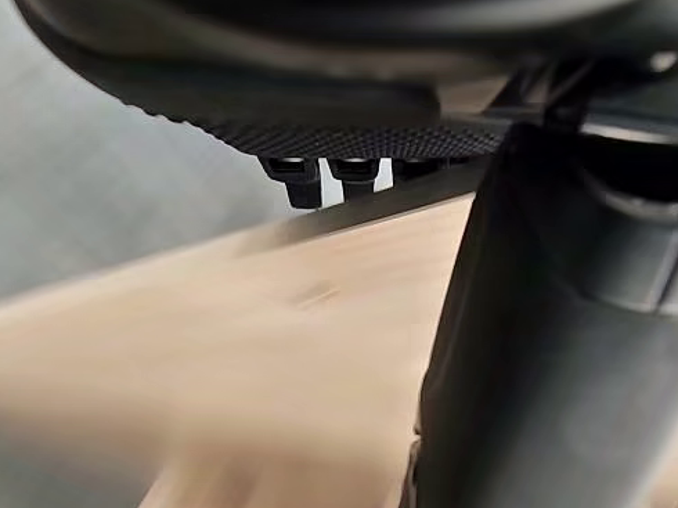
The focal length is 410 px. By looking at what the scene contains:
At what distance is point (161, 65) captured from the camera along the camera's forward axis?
0.046 meters

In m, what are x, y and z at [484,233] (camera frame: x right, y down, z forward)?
(0.022, -0.003, 0.060)

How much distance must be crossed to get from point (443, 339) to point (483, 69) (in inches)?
1.68

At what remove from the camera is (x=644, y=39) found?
40mm

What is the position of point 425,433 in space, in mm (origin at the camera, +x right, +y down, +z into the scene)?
(17, 34, 76)

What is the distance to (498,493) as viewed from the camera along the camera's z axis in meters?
0.062

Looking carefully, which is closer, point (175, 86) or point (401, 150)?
point (175, 86)

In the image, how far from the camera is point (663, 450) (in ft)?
0.171

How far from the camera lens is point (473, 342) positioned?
0.203ft

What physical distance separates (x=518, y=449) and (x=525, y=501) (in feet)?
0.033

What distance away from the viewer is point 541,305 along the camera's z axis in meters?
0.052

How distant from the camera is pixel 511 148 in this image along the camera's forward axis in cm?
5.5

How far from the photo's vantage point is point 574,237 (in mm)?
48

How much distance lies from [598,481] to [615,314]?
0.028m

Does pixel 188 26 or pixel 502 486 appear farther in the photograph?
pixel 502 486

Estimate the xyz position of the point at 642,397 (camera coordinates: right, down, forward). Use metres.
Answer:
(0.039, 0.018, 0.049)

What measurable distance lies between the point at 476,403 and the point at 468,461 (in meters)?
0.012

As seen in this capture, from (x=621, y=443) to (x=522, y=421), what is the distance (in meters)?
0.013

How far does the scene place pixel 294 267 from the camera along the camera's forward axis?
0.146 meters
